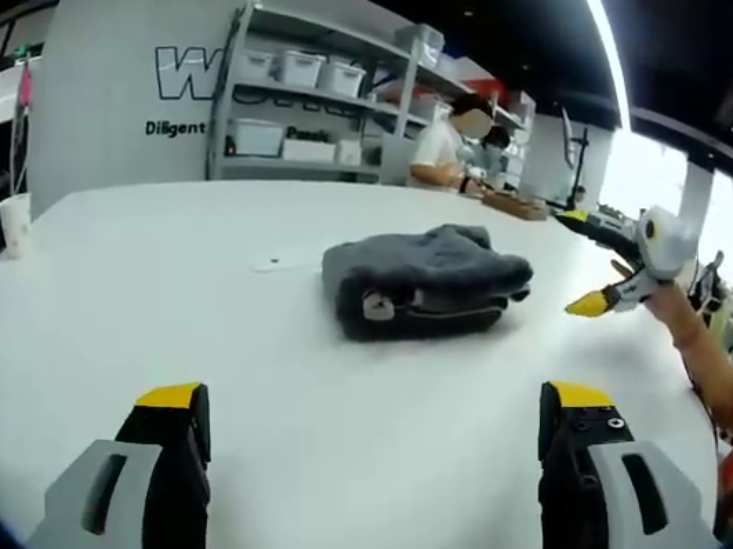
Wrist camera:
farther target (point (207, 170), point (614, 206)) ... point (614, 206)
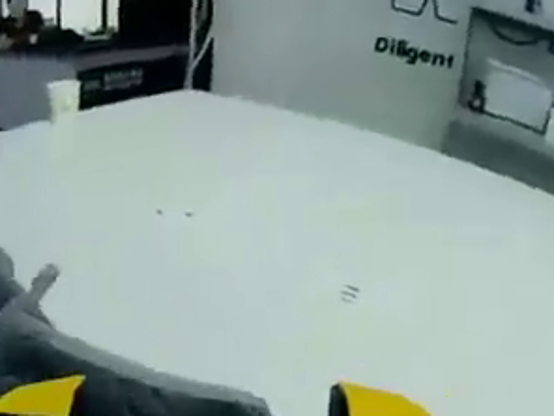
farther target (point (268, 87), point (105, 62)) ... point (268, 87)
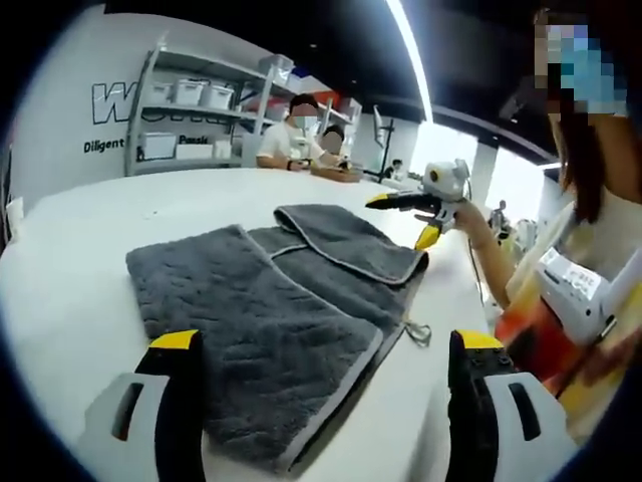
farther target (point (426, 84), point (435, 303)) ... point (426, 84)
